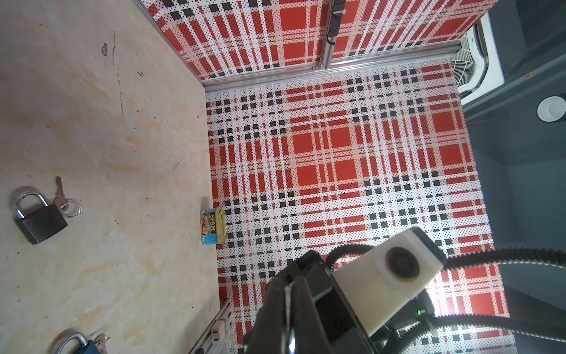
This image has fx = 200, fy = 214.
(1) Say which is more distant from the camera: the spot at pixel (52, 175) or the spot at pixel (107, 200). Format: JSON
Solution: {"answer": "spot at pixel (107, 200)"}
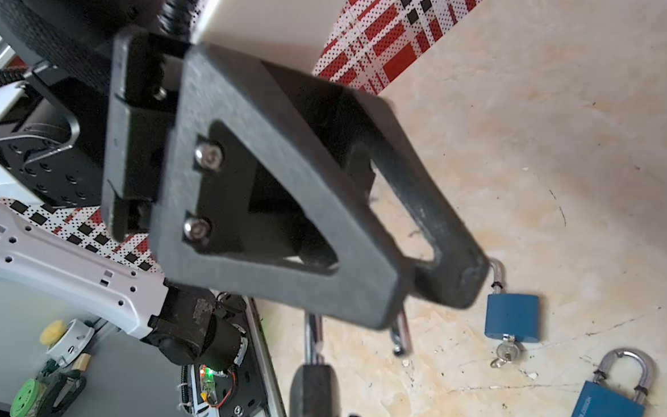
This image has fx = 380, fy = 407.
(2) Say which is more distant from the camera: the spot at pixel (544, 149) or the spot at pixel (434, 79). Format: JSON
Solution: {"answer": "spot at pixel (434, 79)"}
